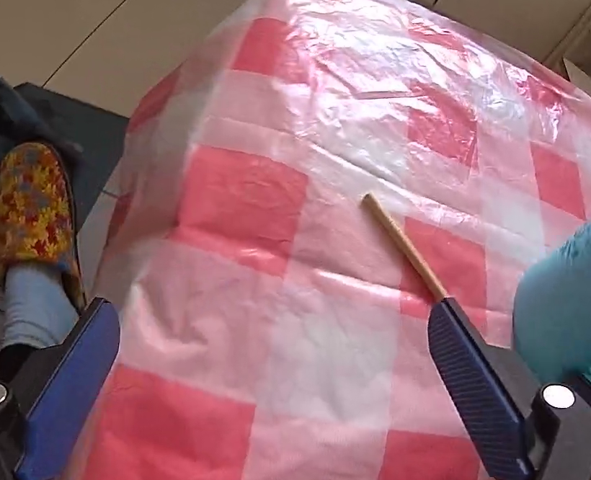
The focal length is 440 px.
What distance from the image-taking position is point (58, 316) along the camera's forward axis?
43.8 centimetres

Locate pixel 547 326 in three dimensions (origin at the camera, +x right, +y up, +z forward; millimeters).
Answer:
(134, -50, 207)

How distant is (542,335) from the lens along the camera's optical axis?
0.693 feet

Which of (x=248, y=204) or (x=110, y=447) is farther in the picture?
(x=248, y=204)

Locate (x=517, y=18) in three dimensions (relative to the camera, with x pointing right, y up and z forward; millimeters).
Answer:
(613, 573, 981)

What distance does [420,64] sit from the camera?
0.969ft

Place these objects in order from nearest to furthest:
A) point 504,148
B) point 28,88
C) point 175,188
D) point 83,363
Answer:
point 83,363, point 175,188, point 504,148, point 28,88

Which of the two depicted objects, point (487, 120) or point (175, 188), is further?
point (487, 120)

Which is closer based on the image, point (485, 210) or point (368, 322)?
point (368, 322)

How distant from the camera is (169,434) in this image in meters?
0.150

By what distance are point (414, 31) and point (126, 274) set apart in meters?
0.280

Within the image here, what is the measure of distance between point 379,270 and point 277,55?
0.139m

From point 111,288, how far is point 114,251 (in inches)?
1.26

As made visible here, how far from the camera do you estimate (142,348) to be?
16.1 centimetres

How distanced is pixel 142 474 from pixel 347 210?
15.3cm

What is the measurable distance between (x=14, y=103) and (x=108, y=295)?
18.04 inches

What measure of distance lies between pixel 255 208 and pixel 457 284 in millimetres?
114

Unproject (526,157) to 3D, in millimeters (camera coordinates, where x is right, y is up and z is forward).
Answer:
(173, 57, 296)

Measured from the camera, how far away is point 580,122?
345 millimetres

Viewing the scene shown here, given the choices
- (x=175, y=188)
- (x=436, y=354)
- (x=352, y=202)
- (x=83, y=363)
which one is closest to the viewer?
(x=83, y=363)

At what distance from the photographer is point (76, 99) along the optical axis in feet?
2.209

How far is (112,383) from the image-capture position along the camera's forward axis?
0.152 metres

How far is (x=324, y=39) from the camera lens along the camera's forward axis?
0.885 feet
